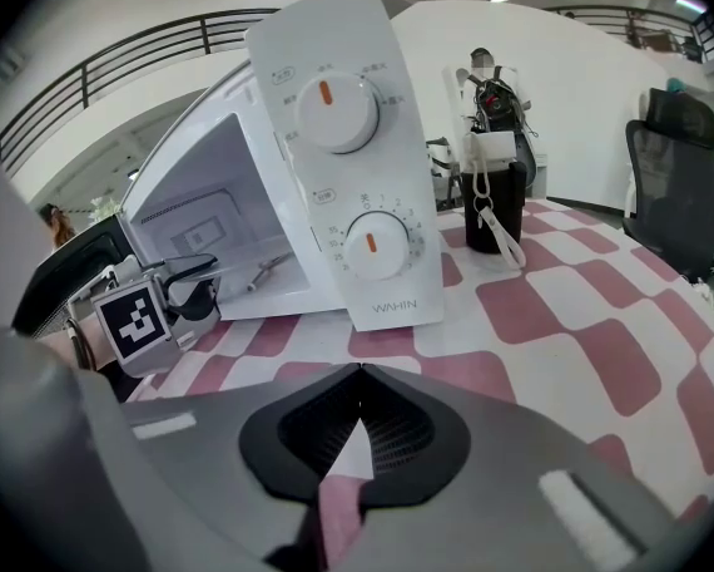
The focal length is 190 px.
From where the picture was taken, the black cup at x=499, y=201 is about 17.1 cm away.
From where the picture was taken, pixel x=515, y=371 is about 10.4 cm away.
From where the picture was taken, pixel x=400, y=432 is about 7.2 cm away.
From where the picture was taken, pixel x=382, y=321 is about 15.2 cm away.
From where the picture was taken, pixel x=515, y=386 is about 9.6 cm away.
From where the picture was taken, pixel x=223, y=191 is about 35.9 cm away.
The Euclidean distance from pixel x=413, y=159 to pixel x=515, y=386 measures 15.5 cm.
